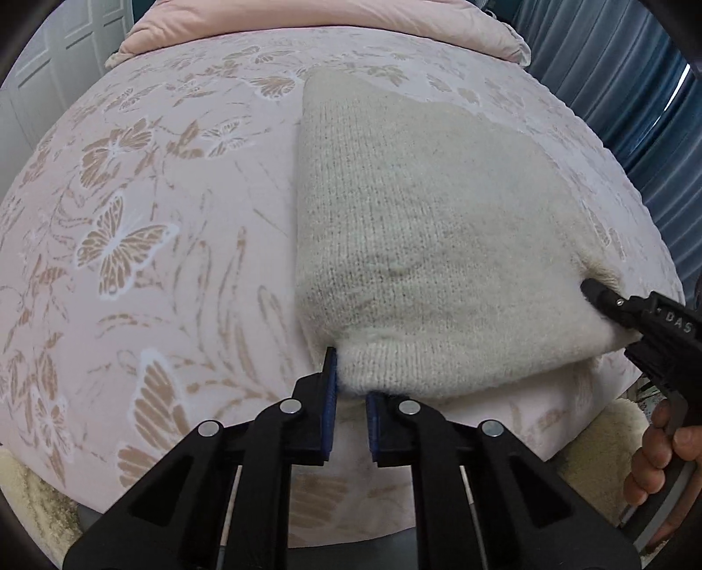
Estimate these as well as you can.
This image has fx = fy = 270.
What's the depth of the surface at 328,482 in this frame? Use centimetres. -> 11.9 centimetres
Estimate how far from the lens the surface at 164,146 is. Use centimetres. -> 21.5 centimetres
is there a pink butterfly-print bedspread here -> yes
